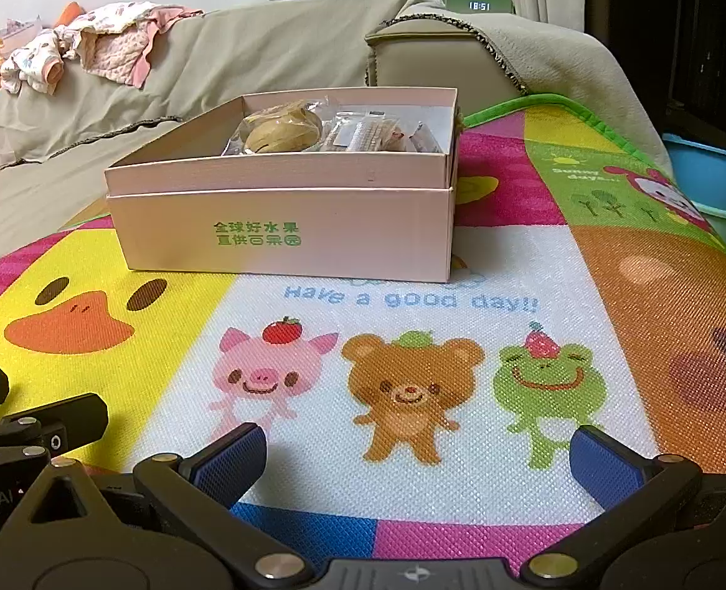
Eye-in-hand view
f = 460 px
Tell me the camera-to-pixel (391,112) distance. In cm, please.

35.3 cm

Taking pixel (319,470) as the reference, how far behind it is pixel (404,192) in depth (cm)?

6.0 cm

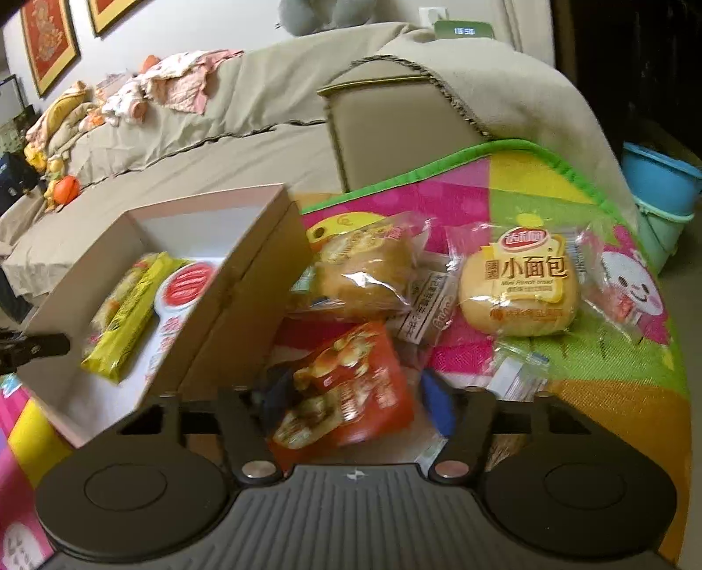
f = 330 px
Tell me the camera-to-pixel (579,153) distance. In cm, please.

22.3 cm

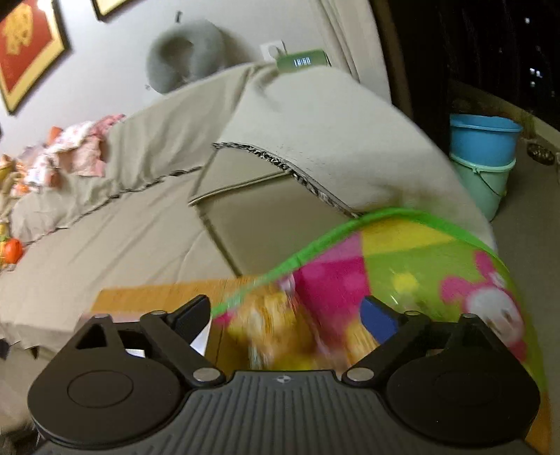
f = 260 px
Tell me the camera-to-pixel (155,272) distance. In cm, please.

45.2 cm

